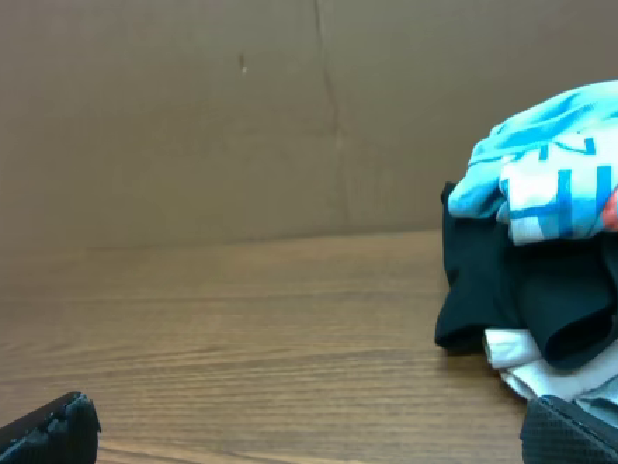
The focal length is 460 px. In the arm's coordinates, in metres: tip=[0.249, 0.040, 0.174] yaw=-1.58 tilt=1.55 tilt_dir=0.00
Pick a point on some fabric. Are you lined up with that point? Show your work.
Fabric: pixel (576, 290)
Going straight down, the gripper lands: below the picture
Offset right in the picture ≈ 0.151 m
Offset up in the picture ≈ 0.173 m
Picture right, in the arm's axes = (cos(yaw), sin(yaw)) = (cos(-1.58), sin(-1.58)) = (-0.009, -1.000)
Picture up, in the arm's axes = (-sin(yaw), cos(yaw)) = (1.000, -0.009)
Move = offset right × picture right + offset up × picture up = 0.151 × (-0.009, -1.000) + 0.173 × (1.000, -0.009) = (0.172, -0.153) m
Goal = tip + move = (0.249, 0.040) + (0.172, -0.153) = (0.421, -0.113) m
Distance to move = √(0.172² + (-0.153)²) = 0.230 m
Lined up (within 0.02 m)? 0.230 ≥ 0.02, so no
